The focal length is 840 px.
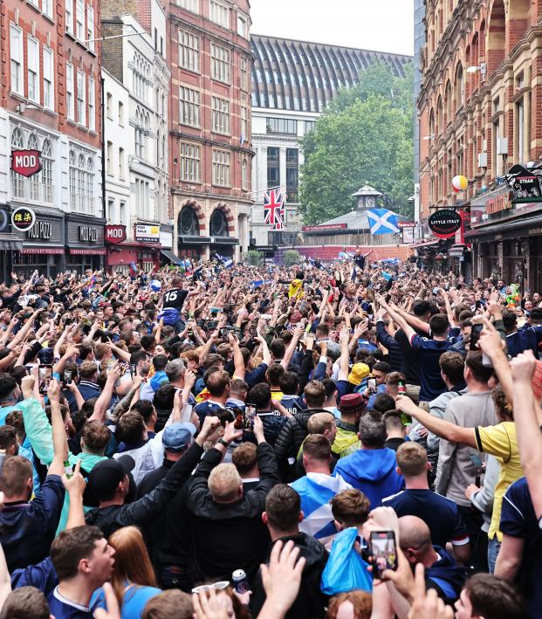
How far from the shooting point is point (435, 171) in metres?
52.9

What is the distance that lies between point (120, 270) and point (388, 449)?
40678mm

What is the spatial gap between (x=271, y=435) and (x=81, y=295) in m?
14.8

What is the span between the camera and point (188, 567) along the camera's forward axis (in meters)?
5.57

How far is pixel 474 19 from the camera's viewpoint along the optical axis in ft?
115

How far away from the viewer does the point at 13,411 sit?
22.9 ft

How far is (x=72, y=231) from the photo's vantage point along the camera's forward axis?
36625mm

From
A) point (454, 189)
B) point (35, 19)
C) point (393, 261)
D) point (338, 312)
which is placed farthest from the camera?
point (393, 261)

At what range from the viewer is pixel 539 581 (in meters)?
3.92

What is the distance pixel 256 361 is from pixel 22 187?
22626mm

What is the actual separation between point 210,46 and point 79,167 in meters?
37.0

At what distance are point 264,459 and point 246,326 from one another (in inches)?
310

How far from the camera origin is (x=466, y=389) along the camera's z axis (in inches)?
272

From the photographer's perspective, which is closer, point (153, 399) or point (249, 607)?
point (249, 607)

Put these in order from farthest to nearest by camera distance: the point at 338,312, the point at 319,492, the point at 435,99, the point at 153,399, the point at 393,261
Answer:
1. the point at 393,261
2. the point at 435,99
3. the point at 338,312
4. the point at 153,399
5. the point at 319,492

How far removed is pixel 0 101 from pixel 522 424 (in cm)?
2722

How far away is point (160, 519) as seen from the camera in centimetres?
568

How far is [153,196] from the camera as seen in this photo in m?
55.7

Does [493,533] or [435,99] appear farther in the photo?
[435,99]

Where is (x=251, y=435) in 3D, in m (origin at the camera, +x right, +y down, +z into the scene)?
(-0.16, 1.02, 6.83)

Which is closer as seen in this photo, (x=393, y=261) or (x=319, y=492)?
(x=319, y=492)

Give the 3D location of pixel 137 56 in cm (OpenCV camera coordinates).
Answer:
(-800, -1516, 5028)

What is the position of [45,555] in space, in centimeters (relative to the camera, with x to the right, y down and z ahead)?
(-139, 152, 518)
